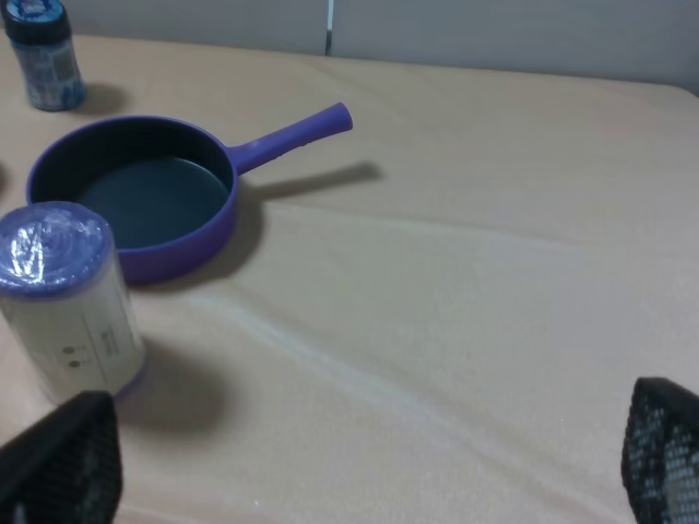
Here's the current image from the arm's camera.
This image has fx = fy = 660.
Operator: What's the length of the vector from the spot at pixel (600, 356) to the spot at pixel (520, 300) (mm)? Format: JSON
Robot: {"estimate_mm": 63}
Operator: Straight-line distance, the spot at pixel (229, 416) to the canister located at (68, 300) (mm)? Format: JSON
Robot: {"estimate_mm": 123}
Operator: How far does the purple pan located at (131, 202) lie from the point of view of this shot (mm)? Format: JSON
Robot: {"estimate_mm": 498}
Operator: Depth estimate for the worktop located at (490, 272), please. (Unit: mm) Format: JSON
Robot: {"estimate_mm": 483}
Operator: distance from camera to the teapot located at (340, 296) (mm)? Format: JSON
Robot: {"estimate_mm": null}
